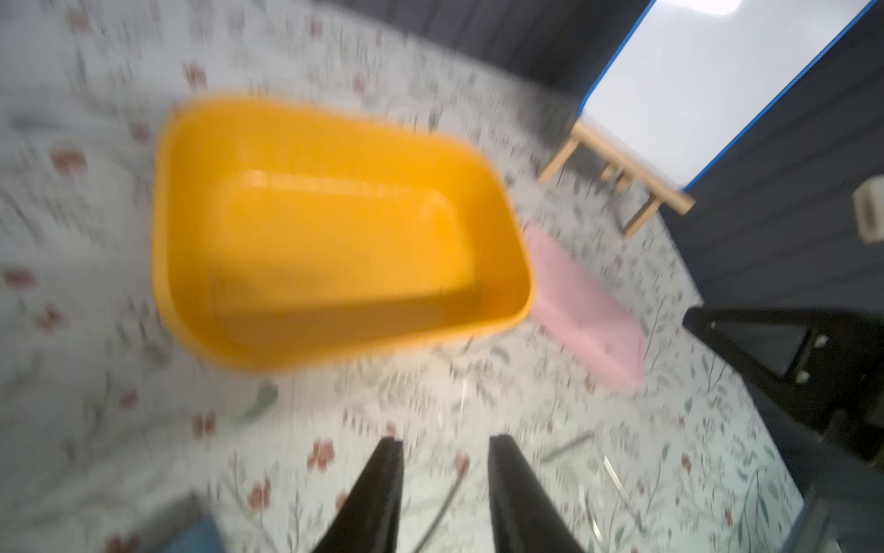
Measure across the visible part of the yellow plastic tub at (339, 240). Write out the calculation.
True size ≈ 24.3 cm
Opposite edges: (153, 248), (504, 190)
Size in pixels = √((504 − 153)² + (248 − 190)²) = 356 px
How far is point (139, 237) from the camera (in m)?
0.19
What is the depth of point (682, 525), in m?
0.32
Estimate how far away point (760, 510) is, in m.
0.39
